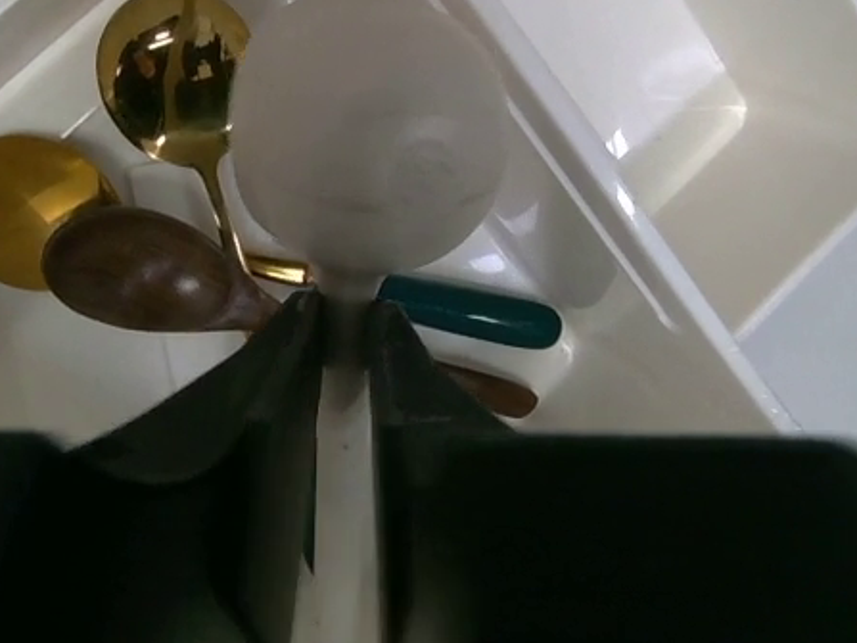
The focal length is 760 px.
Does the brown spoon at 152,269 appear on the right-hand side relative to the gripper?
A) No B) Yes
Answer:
A
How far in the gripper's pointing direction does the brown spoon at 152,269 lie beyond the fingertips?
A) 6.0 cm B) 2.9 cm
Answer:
B
